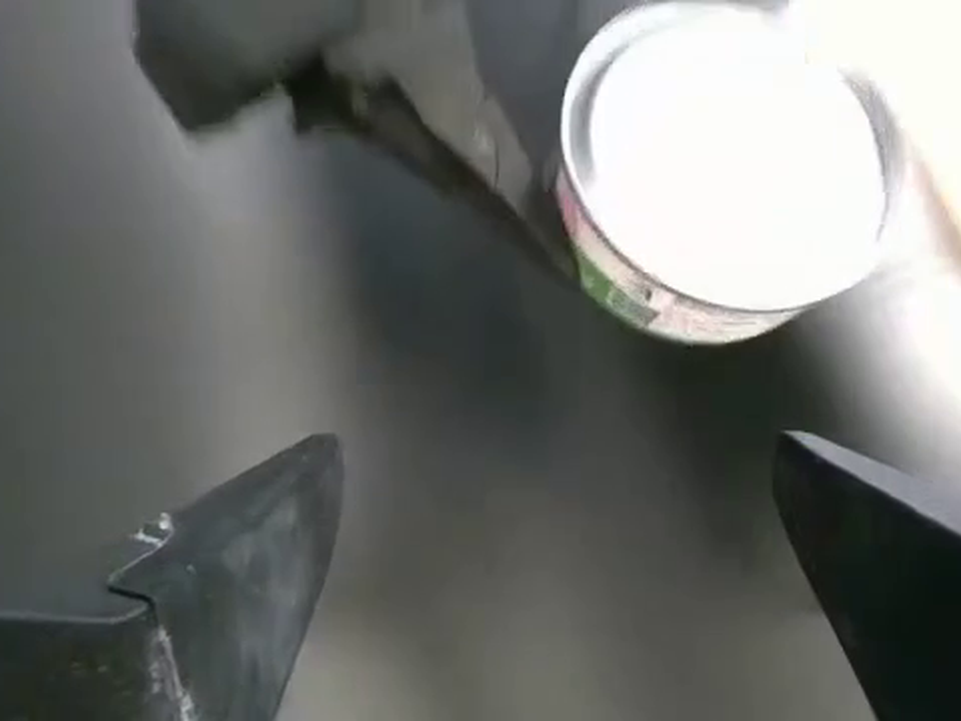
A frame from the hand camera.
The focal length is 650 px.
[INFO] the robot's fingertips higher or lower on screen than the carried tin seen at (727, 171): Lower.
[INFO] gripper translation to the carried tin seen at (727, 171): Right: 2 inches / up: 2 inches / forward: 3 inches.
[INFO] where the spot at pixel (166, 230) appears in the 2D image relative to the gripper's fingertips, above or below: Above.
